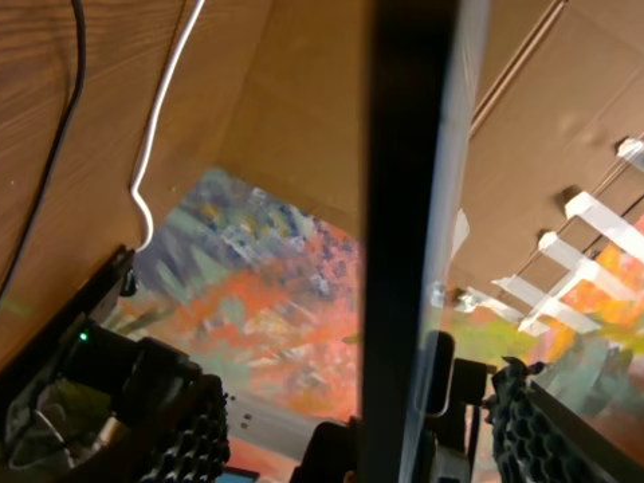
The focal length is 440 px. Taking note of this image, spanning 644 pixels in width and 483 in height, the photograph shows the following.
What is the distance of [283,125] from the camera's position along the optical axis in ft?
2.991

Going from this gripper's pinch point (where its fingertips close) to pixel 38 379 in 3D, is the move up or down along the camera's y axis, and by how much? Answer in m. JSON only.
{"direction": "down", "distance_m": 0.103}

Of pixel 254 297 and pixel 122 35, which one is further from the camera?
pixel 254 297

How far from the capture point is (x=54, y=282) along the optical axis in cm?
44.5

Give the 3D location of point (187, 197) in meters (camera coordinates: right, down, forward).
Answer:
(-0.313, -0.102, 1.038)

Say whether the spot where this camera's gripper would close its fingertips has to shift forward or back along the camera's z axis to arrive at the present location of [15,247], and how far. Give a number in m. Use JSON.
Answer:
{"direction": "forward", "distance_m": 0.253}

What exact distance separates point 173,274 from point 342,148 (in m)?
0.574

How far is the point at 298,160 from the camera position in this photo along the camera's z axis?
95.1cm

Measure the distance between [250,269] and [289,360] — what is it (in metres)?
0.336

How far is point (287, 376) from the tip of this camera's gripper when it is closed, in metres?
1.303

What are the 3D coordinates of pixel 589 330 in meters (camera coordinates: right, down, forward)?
(0.711, 0.237, 1.111)

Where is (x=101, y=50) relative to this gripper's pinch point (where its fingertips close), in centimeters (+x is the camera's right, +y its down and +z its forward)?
(-16.7, -17.5, 23.3)

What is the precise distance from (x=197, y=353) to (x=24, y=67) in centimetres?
117.2

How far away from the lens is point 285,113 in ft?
2.948

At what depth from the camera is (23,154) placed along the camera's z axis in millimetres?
301

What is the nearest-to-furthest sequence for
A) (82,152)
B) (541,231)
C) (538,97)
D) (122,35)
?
1. (122,35)
2. (82,152)
3. (538,97)
4. (541,231)

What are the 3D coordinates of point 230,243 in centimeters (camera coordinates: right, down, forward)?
(-22.5, 0.5, 109.5)

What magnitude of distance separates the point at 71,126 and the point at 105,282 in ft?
0.867

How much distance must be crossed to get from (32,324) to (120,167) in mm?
177

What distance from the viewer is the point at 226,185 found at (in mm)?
1009

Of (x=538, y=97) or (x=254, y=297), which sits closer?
(x=538, y=97)

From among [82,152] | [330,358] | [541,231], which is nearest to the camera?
[82,152]

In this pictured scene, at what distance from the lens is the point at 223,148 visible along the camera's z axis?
958 mm

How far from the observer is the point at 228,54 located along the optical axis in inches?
25.97

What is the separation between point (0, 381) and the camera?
1.376 feet

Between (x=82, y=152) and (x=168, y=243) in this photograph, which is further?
(x=168, y=243)

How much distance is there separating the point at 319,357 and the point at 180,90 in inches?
36.26
